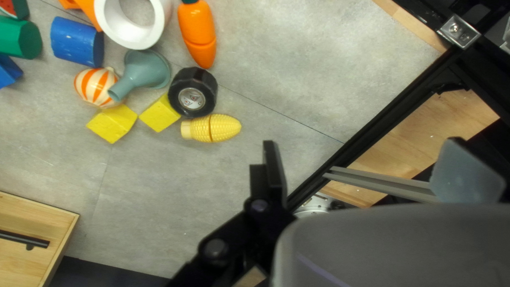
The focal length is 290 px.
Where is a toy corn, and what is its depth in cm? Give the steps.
Pixel: (212, 128)
Endpoints: (180, 129), (241, 127)
Apparent size = sqrt((241 - 180)^2 + (129 - 127)^2) = 61 px
True size: about 7.9 cm
Distance = focal length * true size / apparent size = 290 * 7.9 / 61 = 37.6 cm
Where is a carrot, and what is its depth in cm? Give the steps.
Pixel: (199, 32)
Endpoints: (182, 38), (215, 31)
Apparent size = sqrt((215 - 182)^2 + (38 - 31)^2) = 34 px
True size: about 3.3 cm
Distance = focal length * true size / apparent size = 290 * 3.3 / 34 = 28.1 cm
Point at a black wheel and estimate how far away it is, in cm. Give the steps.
Pixel: (194, 93)
Endpoints: (170, 86), (216, 97)
Apparent size = sqrt((216 - 170)^2 + (97 - 86)^2) = 47 px
True size: about 5.3 cm
Distance = focal length * true size / apparent size = 290 * 5.3 / 47 = 32.7 cm
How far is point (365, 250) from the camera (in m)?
0.070
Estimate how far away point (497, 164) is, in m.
0.121
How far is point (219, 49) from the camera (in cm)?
32.3
